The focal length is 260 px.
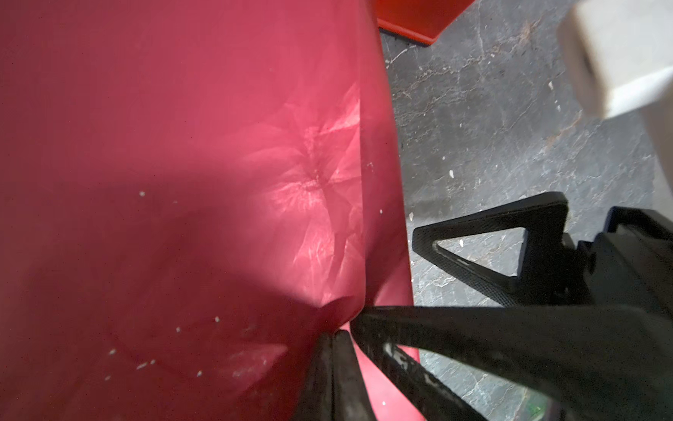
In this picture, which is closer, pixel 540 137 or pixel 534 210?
pixel 534 210

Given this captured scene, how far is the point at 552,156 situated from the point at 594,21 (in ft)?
0.819

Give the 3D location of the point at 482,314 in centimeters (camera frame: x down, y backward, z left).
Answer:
(2.7, -7.1, -4.0)

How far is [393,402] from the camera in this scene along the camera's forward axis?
0.354 ft

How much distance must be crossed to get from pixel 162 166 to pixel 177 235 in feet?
0.061

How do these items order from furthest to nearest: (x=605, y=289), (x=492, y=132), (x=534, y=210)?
(x=492, y=132) > (x=534, y=210) > (x=605, y=289)

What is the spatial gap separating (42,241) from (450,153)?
22.9 cm

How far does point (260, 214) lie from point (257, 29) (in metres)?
0.051

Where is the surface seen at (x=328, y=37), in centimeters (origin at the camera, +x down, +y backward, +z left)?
(-5.1, -8.0, 0.3)

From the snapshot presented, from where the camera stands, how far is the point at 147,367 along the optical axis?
2.96 inches

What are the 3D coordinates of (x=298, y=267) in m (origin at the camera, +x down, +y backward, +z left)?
(0.017, -0.085, 0.013)

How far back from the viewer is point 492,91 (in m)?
0.223

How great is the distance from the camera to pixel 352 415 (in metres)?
0.063

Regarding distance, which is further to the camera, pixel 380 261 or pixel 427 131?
pixel 427 131

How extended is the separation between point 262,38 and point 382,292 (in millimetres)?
90

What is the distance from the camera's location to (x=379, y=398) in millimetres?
106

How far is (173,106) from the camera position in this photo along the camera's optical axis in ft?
0.225

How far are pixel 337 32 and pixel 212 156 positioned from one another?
0.054m

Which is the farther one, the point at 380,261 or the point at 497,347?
the point at 380,261

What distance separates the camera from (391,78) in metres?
0.182

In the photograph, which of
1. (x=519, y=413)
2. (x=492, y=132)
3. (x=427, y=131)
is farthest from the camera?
(x=519, y=413)

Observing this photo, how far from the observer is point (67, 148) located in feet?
0.213

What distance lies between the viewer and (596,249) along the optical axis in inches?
3.76
